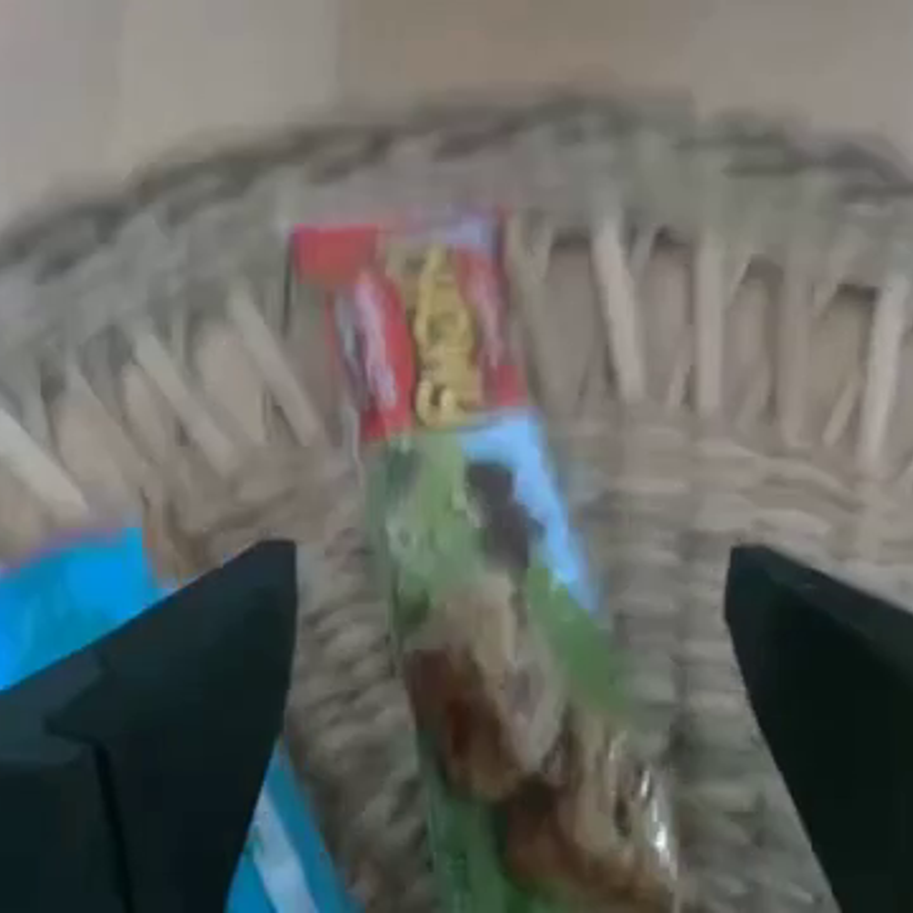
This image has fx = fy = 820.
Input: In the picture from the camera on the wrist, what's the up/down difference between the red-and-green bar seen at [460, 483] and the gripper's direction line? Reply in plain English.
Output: That's 8mm up, gripper frame.
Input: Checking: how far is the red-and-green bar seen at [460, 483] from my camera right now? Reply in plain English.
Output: Its depth is about 123mm.
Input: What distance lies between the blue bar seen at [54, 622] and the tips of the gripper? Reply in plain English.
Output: approx 63mm
